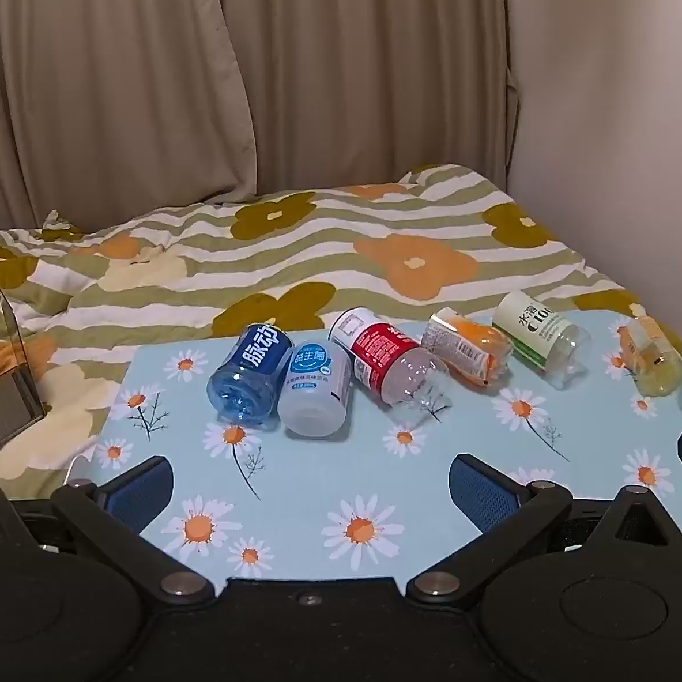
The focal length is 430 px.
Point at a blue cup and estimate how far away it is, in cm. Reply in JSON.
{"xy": [251, 375], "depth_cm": 38.2}
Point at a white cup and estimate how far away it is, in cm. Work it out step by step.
Pixel: (317, 389)
Endpoints: (309, 438), (320, 340)
Apparent size = sqrt((320 - 309)^2 + (438 - 340)^2) = 99 px
True size: about 9.0 cm
Depth = focal length * true size / apparent size = 430 * 9.0 / 99 = 39.1 cm
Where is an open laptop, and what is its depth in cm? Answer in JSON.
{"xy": [3, 400], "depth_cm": 72.6}
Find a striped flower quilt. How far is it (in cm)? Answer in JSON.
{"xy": [262, 251], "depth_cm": 107.5}
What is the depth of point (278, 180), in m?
1.452
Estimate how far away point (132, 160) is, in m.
1.284
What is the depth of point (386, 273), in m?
0.913
